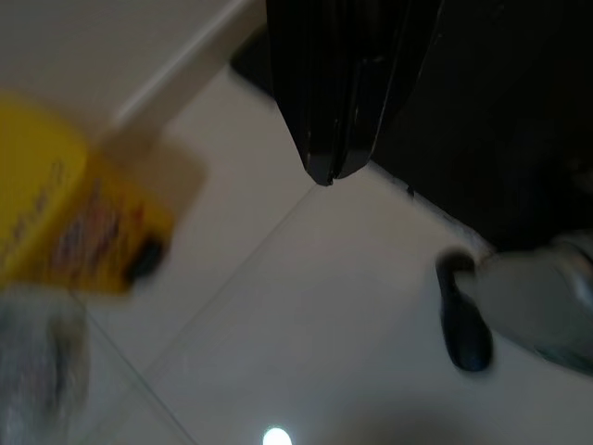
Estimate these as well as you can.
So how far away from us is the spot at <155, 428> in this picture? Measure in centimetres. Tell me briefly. Roughly 59.4 cm from the viewpoint.
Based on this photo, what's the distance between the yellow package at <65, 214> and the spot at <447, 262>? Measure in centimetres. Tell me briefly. It's about 55.2 cm.
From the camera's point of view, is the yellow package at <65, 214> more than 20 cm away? yes
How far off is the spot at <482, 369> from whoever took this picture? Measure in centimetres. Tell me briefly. Somewhere near 54.5 cm.
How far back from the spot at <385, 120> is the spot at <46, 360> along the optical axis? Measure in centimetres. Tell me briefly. The gap is 53.5 cm.
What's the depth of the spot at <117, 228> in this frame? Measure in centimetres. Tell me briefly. About 55.2 cm from the camera.
